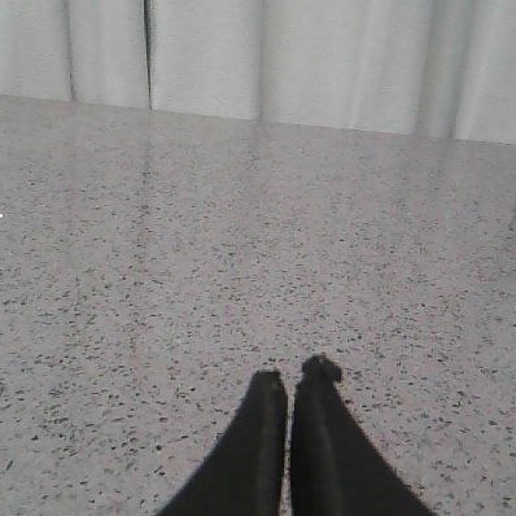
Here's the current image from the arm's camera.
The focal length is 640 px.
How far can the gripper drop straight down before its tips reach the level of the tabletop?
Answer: 8.4 centimetres.
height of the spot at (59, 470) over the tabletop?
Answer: 0.0 centimetres.
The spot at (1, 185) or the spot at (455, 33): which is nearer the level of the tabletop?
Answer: The spot at (1, 185).
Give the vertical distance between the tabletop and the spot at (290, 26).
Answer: 8.7 centimetres.
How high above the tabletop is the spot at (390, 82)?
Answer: 4.9 centimetres.
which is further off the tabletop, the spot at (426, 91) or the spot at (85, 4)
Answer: The spot at (85, 4).
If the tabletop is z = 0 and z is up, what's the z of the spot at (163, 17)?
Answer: 8.7 centimetres.
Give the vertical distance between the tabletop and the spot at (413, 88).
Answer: 4.5 centimetres.
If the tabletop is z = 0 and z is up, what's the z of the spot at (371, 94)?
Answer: 3.6 centimetres.
